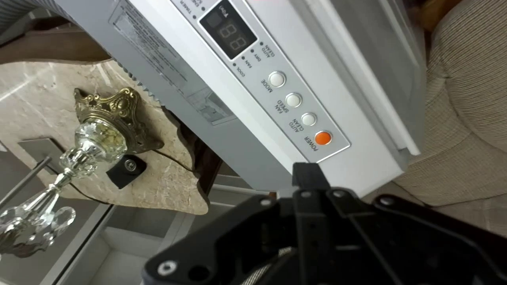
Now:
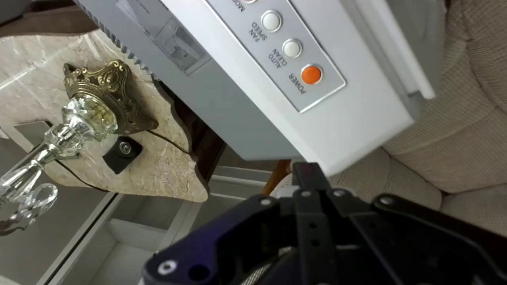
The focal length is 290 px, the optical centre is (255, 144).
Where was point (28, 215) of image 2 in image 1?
[50, 238]
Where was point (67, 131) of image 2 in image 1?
[81, 155]
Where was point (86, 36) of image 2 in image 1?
[99, 65]
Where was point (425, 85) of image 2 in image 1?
[412, 145]
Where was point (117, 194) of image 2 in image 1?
[114, 205]
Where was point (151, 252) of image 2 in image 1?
[147, 258]
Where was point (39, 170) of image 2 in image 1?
[56, 193]
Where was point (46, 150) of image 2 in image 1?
[62, 174]
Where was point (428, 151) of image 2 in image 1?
[412, 169]
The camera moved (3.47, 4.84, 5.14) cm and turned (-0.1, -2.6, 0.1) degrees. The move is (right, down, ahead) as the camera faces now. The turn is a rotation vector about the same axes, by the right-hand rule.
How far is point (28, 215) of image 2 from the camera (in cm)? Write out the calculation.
Same point in image 1: (50, 238)
Lens distortion: small
Corrected for the turn = (50, 238) rotated by (0.1, 2.6, -0.1) degrees = (69, 235)
Parallax in x = 69 - 28 = 41 px
Pixels from centre = 69 - 255 = -186 px
Depth = (focal length · move right - pixels from centre · move ahead) / parallax = (290 · 3.47 - (-186) · 5.14) / 41 = (1006.3 - (-956.04)) / 41 = 1962.34 / 41 = 47.9 cm
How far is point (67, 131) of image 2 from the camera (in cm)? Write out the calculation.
Same point in image 1: (81, 155)
Lens distortion: small
Corrected for the turn = (81, 155) rotated by (0.1, 2.6, -0.1) degrees = (98, 155)
Parallax in x = 98 - 67 = 31 px
Pixels from centre = 98 - 255 = -157 px
Depth = (focal length · move right - pixels from centre · move ahead) / parallax = (290 · 3.47 - (-157) · 5.14) / 31 = (1006.3 - (-806.98)) / 31 = 1813.28 / 31 = 58.5 cm
